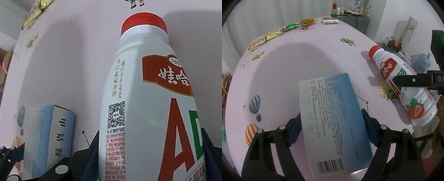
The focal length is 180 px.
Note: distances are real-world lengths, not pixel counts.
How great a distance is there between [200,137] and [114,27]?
175mm

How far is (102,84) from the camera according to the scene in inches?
7.82

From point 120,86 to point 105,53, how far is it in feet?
0.40

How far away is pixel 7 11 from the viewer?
106.5 cm

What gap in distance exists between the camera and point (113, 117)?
0.306ft

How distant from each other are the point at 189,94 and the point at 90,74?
14.5cm

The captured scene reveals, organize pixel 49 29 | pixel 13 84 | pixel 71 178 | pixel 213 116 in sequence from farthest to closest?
1. pixel 13 84
2. pixel 49 29
3. pixel 213 116
4. pixel 71 178

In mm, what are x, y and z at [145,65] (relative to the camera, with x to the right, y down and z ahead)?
(19, -14, 97)

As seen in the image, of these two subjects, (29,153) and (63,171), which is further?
(29,153)

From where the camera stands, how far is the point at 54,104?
0.25 m

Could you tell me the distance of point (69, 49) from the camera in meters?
0.27

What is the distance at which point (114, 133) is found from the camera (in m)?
0.09

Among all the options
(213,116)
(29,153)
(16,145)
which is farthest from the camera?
(16,145)

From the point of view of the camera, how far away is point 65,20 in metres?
0.33

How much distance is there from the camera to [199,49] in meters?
0.14

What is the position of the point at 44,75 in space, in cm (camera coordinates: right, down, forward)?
(-11.9, -2.5, 30.4)

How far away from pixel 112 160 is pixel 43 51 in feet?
1.04

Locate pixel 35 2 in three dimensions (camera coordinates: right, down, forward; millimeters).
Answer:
(-329, -351, 634)

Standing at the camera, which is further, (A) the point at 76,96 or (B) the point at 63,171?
(A) the point at 76,96

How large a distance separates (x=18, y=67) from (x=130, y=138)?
45.0cm

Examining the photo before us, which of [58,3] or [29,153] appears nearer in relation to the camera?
[29,153]

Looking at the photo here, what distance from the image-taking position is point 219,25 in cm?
13.0

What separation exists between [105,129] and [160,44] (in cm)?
6.3
